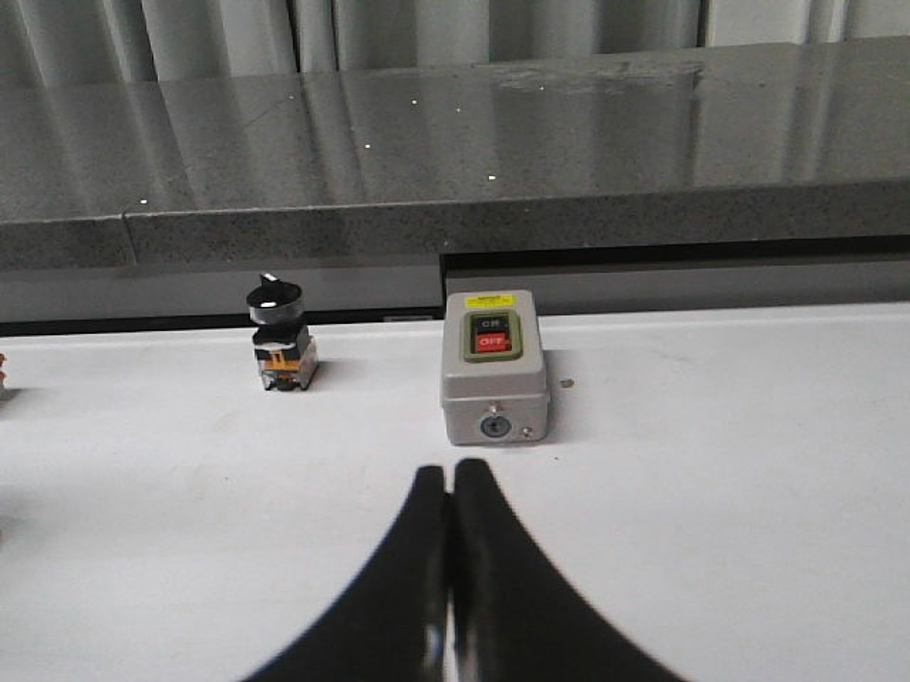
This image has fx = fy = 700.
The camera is 0.25 m above the work surface.
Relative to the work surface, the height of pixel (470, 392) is 0.04 m.
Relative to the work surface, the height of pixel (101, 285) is 0.04 m.
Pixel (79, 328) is 0.00 m above the work surface.
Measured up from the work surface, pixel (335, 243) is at 0.07 m.
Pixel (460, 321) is 0.05 m above the work surface.
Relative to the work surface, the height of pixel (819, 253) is 0.04 m.
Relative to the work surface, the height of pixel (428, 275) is 0.03 m.
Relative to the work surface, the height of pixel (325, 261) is 0.05 m.
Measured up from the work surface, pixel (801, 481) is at 0.00 m.
